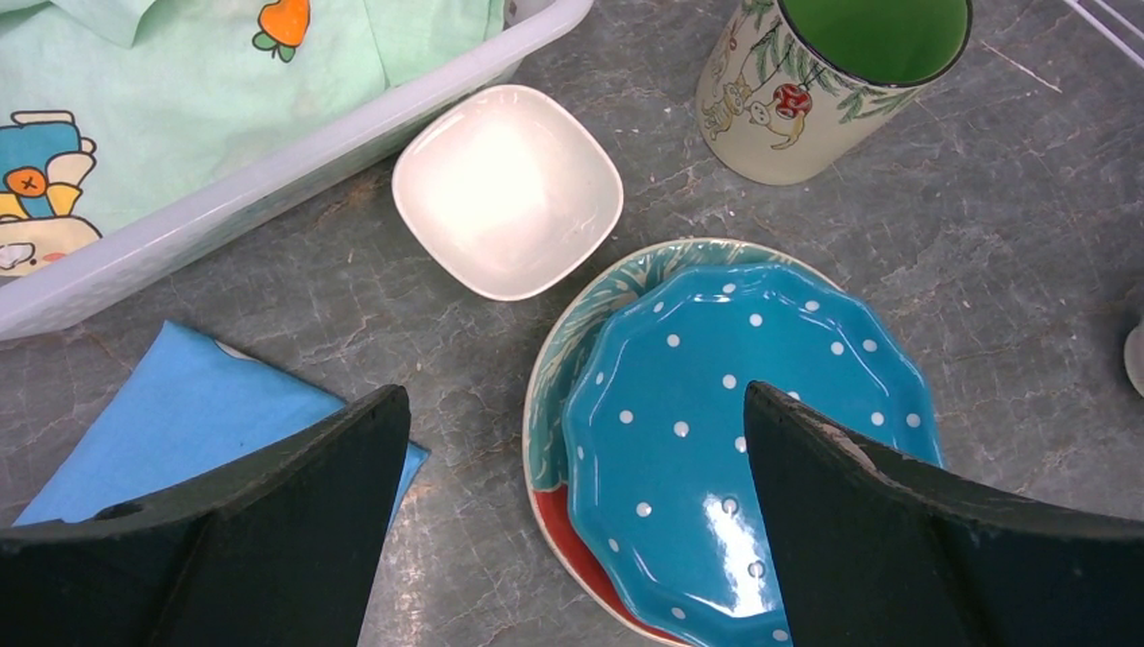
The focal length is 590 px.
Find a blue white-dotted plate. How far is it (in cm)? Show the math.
Location: (741, 324)
Opposite edges: (613, 581), (853, 299)
Apparent size = sqrt((853 - 613)^2 + (581 - 299)^2) = 370 px
True size ≈ 19.3 cm
Distance from the camera = focal length * true size / apparent size = 590 * 19.3 / 370 = 30.8 cm
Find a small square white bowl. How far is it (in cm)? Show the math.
Location: (506, 175)
Opposite edges: (437, 120), (580, 263)
Apparent size = sqrt((580 - 437)^2 + (263 - 120)^2) = 202 px
True size ≈ 10.3 cm
Distance from the camera = focal length * true size / apparent size = 590 * 10.3 / 202 = 30.1 cm
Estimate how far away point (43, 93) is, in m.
0.287
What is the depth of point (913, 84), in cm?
26.3
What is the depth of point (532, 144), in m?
0.314
